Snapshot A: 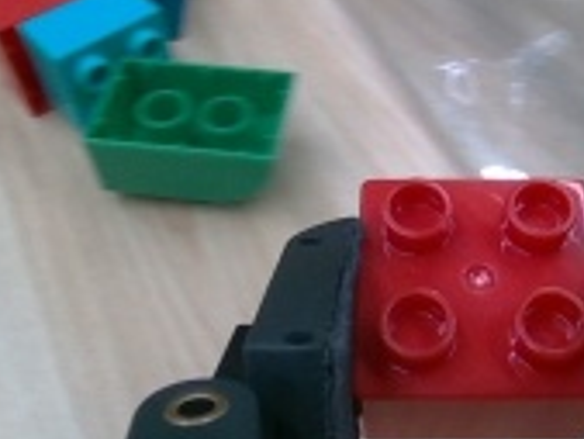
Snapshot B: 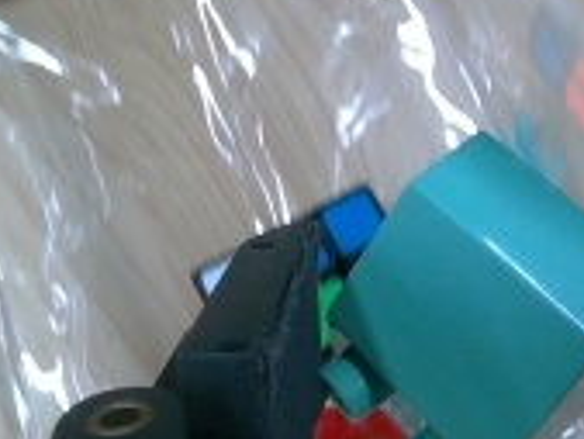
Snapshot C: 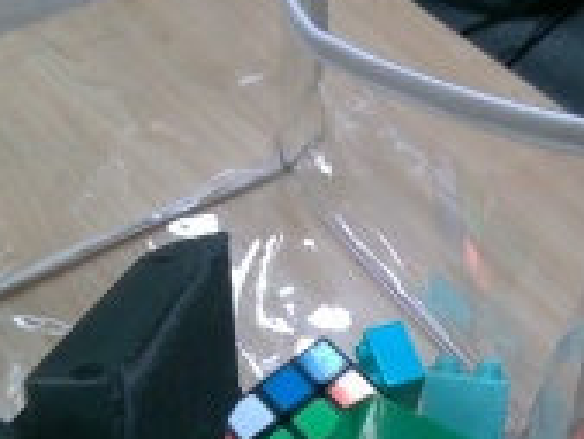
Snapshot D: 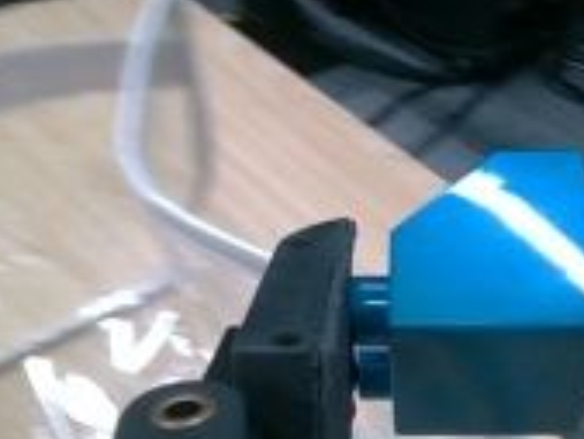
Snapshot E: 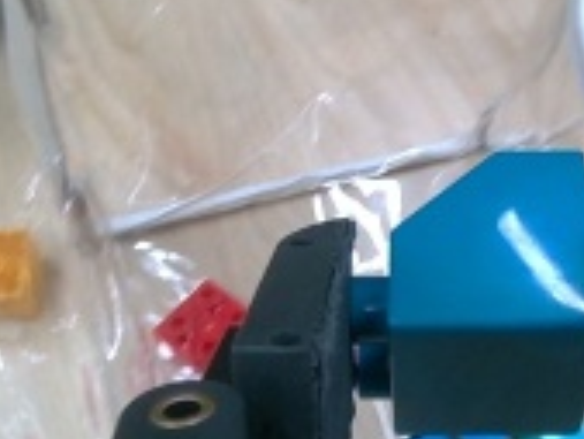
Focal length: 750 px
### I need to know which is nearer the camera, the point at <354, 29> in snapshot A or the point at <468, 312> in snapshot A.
the point at <468, 312> in snapshot A

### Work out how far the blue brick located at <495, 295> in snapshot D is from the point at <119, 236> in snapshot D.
406 millimeters

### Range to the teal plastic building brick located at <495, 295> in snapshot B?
81 millimeters

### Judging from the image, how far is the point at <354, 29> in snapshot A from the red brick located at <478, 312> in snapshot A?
176 millimeters

